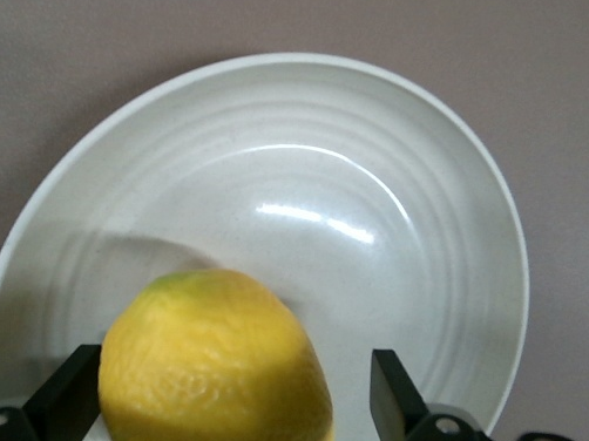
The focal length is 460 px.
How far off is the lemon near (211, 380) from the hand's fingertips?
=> approx 2.2 inches
